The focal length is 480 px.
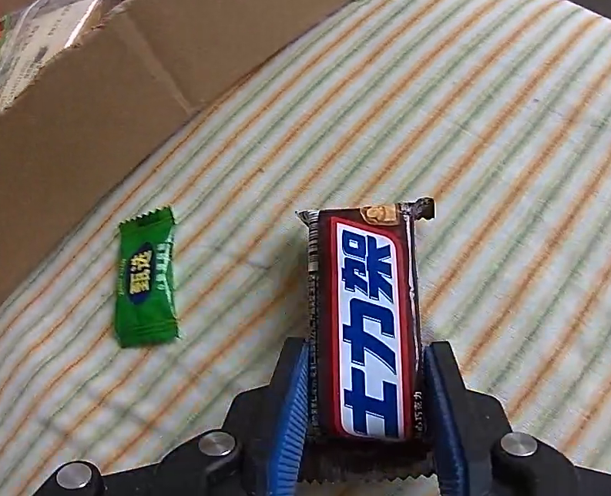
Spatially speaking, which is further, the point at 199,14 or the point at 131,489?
the point at 199,14

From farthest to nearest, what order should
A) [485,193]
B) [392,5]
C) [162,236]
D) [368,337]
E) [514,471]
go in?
[392,5] > [162,236] > [485,193] > [368,337] > [514,471]

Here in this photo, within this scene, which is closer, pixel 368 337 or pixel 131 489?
pixel 131 489

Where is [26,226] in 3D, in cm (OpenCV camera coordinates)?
(-10.7, -0.7, 15.9)

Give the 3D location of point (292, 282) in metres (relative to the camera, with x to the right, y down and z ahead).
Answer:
(-0.004, 0.010, 0.145)

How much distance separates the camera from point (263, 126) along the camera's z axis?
0.568 ft

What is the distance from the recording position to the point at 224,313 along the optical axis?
0.147 meters

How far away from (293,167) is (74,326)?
10.0 centimetres

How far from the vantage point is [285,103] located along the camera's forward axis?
175 mm

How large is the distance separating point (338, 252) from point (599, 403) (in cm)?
8.2

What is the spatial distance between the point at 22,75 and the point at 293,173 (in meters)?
0.137

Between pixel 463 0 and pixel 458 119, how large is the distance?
6.7cm

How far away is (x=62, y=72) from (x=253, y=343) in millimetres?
104

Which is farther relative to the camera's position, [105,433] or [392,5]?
[392,5]

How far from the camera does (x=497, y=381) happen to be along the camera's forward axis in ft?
0.380

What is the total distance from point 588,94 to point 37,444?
0.235 metres

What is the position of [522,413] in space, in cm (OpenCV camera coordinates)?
(5.6, 4.4, 11.0)

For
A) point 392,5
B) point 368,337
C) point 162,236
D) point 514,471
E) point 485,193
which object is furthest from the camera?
point 392,5

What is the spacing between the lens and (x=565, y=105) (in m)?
0.142

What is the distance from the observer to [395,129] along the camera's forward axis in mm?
156

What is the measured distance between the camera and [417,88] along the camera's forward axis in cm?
16.1

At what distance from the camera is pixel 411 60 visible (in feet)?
0.548

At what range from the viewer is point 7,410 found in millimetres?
151
